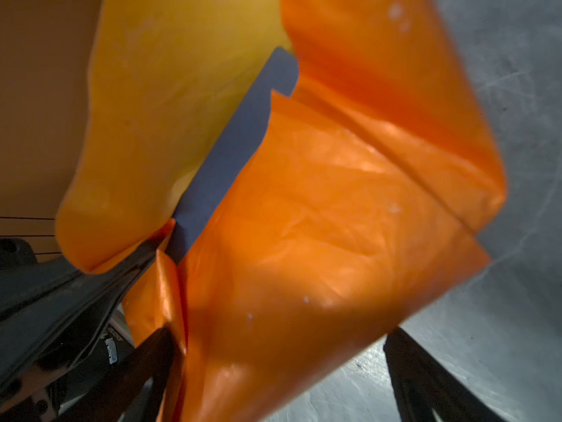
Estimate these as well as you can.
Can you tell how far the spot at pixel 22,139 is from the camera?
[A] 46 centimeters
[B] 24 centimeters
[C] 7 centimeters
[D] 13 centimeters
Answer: A
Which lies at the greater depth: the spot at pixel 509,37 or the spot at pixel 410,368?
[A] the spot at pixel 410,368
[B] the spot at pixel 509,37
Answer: B
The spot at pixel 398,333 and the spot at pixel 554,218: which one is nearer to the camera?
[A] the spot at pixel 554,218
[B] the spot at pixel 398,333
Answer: B
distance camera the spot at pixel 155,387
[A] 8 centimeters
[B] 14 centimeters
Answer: A
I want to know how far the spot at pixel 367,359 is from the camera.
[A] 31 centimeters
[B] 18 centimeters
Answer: B
